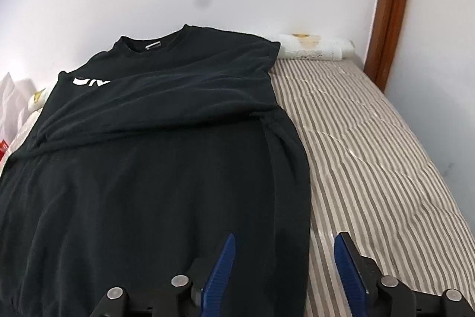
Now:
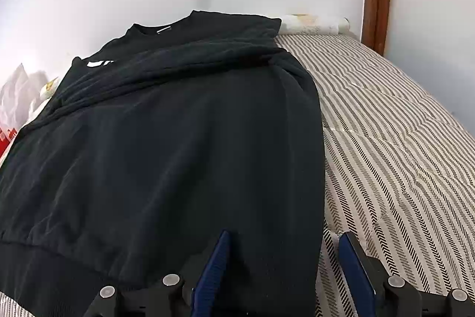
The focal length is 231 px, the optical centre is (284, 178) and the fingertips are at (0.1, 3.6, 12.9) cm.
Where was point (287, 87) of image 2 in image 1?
[275, 161]
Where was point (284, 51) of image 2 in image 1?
[278, 102]
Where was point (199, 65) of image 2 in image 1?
[183, 121]
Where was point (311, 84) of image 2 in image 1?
[301, 160]
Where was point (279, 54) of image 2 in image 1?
[271, 113]
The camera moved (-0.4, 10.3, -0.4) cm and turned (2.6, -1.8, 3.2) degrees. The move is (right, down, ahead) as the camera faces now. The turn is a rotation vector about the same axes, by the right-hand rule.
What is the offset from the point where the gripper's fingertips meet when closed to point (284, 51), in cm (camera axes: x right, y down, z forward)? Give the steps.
In image 1: (278, 102)
Lens distortion: too large to triangulate
Depth by eye ~ 28.1 cm
Right of the camera ~ 0.0 cm
Down from the camera ~ -17.3 cm
From the fingertips = (right, down, depth) - fingertips = (0.0, -17.3, 28.1) - (0.1, 3.6, 12.9) = (-0.1, -20.9, 15.2) cm
Between the fingers? no
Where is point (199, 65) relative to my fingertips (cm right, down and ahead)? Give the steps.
In image 1: (183, 121)
Lens distortion: too large to triangulate
Depth by eye ~ 27.6 cm
Right of the camera ~ -11.7 cm
Down from the camera ~ -15.6 cm
From the fingertips = (right, down, depth) - fingertips = (-11.7, -15.6, 27.6) - (0.1, 3.6, 12.9) = (-11.8, -19.2, 14.7) cm
Between the fingers? no
